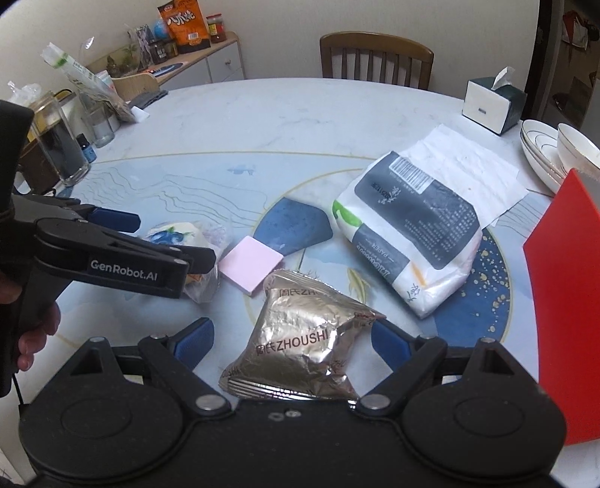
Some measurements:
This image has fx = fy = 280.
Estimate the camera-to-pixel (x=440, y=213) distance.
around 180mm
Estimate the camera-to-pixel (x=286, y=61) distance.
around 991mm
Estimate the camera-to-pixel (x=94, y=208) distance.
around 194mm
